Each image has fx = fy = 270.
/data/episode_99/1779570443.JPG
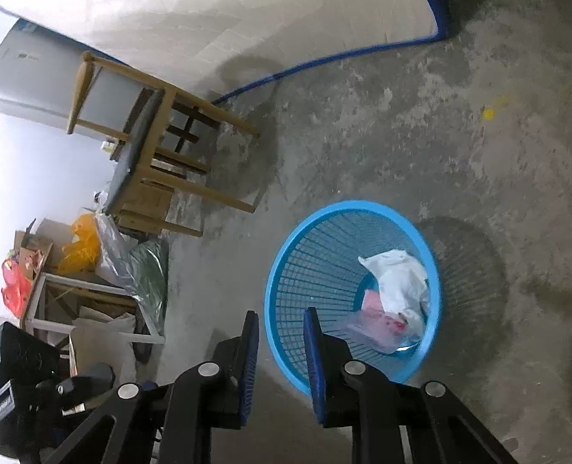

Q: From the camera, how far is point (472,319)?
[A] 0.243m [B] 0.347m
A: [B] 0.347m
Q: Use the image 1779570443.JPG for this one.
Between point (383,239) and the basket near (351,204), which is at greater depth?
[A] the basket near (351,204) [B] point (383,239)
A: [B] point (383,239)
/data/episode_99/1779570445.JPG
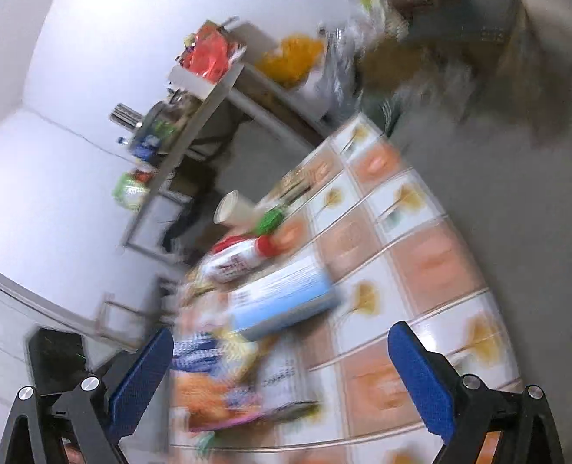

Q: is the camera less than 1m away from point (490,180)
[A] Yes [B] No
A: [A] Yes
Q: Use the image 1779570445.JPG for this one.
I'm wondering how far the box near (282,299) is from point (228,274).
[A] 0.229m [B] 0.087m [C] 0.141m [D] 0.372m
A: [A] 0.229m
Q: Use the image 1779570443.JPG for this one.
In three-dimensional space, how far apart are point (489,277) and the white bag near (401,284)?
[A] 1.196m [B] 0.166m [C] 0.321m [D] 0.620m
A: [B] 0.166m
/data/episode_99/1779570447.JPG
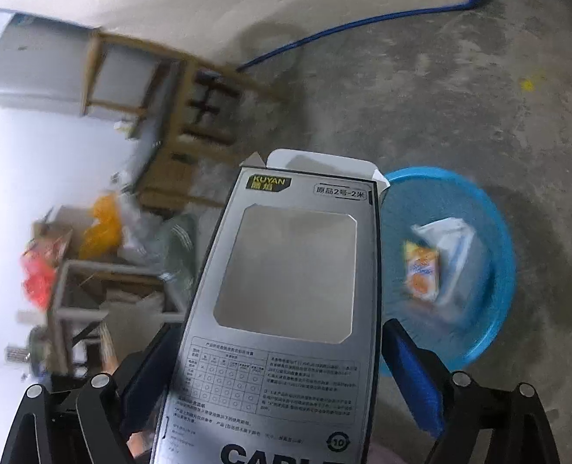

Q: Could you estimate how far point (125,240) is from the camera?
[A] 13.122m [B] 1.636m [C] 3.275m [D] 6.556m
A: [B] 1.636m
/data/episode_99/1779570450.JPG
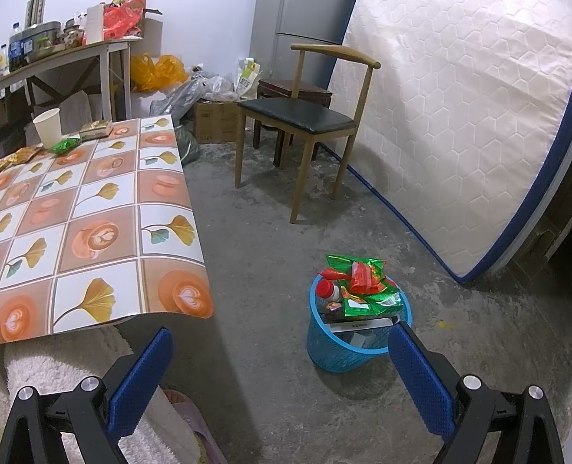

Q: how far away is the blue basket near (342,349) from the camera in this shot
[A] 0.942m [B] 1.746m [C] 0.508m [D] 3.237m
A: [C] 0.508m
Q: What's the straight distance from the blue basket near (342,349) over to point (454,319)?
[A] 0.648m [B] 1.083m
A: [A] 0.648m
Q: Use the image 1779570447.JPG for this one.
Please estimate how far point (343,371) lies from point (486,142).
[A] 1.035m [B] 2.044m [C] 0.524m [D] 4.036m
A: [C] 0.524m
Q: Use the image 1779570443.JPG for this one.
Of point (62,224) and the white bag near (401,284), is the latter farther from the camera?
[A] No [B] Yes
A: [A] No
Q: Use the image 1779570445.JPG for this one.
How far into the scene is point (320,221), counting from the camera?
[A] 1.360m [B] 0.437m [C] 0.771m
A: [B] 0.437m
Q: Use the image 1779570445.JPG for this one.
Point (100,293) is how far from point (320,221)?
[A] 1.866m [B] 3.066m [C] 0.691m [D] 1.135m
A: [A] 1.866m
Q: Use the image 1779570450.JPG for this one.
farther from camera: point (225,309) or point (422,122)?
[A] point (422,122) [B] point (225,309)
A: [A] point (422,122)
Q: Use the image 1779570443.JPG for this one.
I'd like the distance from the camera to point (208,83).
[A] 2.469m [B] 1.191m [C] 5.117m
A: [B] 1.191m
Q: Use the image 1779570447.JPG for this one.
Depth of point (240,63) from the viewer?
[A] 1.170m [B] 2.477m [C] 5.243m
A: [A] 1.170m
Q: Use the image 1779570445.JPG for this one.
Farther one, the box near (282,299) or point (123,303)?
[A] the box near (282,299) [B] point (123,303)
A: [B] point (123,303)
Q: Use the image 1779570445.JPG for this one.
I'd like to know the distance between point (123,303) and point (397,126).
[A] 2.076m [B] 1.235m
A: [A] 2.076m
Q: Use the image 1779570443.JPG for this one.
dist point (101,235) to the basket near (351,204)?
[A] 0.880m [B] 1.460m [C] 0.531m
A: [B] 1.460m
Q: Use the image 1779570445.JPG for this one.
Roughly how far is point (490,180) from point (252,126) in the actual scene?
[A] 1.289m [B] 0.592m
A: [A] 1.289m
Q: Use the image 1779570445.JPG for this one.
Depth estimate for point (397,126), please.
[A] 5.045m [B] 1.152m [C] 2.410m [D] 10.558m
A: [B] 1.152m
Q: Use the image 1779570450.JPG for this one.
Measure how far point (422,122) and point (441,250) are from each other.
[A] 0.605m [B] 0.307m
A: [A] 0.605m
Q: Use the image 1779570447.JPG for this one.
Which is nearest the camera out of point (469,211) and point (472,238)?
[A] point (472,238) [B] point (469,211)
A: [B] point (469,211)
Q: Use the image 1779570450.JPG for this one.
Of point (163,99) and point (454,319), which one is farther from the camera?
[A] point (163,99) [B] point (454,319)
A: [A] point (163,99)
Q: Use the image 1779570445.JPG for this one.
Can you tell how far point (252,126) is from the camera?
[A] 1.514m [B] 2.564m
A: [A] 1.514m
